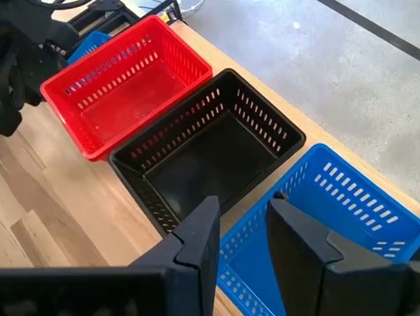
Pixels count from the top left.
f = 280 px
1. If I drew a straight line from the blue basket at x=343, y=220 to the black basket at x=212, y=149, how long would it be?
0.156 m
2. In this image, which is closer: pixel x=396, y=84 or the blue basket at x=343, y=220?
The blue basket at x=343, y=220
3. Please determine whether pixel x=249, y=134 is closer to the camera than pixel x=37, y=213. Return a boolean.
True
4. how far away is the black basket at x=212, y=149 from the camera in this shot
0.322 m
5. Which one is closer to the lens, pixel x=98, y=110 or pixel x=370, y=83, in this image?
Pixel x=98, y=110
6. pixel x=85, y=123 vs pixel x=50, y=172, which is further away
Pixel x=50, y=172
7. Pixel x=98, y=110 from pixel x=370, y=83, distance?
1.555 m
